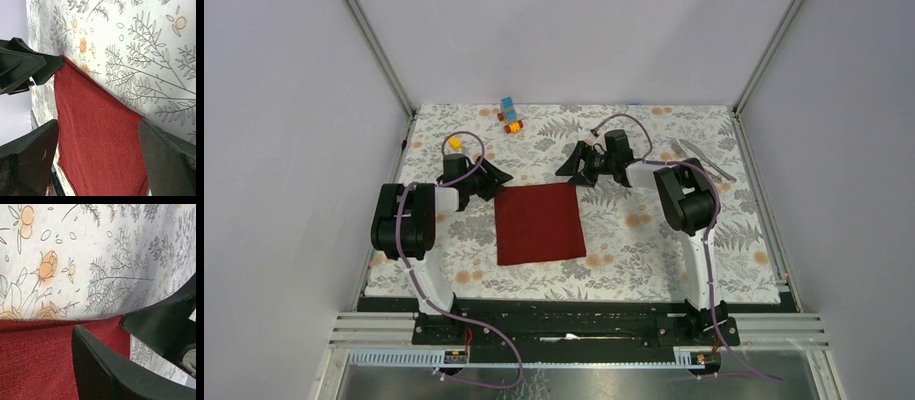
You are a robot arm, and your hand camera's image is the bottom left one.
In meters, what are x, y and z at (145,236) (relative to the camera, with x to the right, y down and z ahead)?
(0.045, -0.065, 0.335)

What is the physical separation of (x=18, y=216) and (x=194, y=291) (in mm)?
239

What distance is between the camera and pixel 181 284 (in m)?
0.530

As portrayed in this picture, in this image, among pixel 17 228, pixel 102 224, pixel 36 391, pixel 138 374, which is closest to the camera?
pixel 138 374

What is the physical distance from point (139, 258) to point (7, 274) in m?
0.196

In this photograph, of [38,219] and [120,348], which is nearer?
[38,219]

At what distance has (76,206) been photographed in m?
0.206

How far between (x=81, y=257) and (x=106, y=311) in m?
0.078

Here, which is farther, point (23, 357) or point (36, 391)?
point (36, 391)

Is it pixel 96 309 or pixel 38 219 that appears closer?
pixel 38 219

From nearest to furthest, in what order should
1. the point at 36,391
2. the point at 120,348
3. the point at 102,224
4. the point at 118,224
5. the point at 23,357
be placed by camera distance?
the point at 23,357
the point at 36,391
the point at 102,224
the point at 118,224
the point at 120,348

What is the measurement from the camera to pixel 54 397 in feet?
0.762

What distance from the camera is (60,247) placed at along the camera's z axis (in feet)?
0.663

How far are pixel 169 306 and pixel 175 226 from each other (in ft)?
0.428

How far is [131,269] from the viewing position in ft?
1.063

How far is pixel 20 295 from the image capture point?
6.98 inches

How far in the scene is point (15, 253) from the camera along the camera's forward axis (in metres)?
0.165

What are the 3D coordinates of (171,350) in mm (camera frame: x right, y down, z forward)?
(73, 50, 358)

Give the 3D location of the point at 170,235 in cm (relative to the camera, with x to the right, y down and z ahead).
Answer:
(8.5, -8.1, 41.5)

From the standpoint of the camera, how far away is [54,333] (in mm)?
213

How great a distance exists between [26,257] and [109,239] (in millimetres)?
105

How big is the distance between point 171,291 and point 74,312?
273mm

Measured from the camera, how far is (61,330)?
22.1 centimetres
